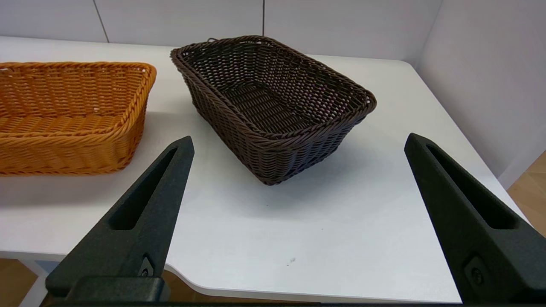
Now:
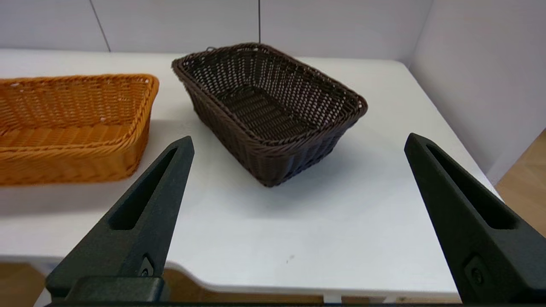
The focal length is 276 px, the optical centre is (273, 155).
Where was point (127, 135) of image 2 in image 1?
[119, 124]
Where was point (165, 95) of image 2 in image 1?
[163, 87]
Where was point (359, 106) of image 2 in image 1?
[367, 102]
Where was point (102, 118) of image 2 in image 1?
[95, 108]
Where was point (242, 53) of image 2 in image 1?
[245, 46]
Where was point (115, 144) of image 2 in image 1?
[106, 132]
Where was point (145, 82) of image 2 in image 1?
[142, 71]
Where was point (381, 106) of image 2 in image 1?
[388, 106]
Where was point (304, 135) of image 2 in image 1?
[308, 129]
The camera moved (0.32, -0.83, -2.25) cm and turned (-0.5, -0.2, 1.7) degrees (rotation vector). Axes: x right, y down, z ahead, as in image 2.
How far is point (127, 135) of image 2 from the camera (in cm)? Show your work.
In image 1: (119, 124)
Lens distortion: small
With the camera's turn undone = (119, 124) rotated by (0.5, 0.2, -1.7) degrees = (119, 126)
Parallax in y = 126 − 135 = -9 px, too small to triangulate
Depth ≈ 33.8 cm
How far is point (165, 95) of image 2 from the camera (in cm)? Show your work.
In image 1: (163, 87)
Lens distortion: small
With the camera's turn undone = (163, 87) rotated by (0.5, 0.2, -1.7) degrees = (162, 88)
Parallax in y = 88 − 95 = -7 px, too small to triangulate
Depth ≈ 55.9 cm
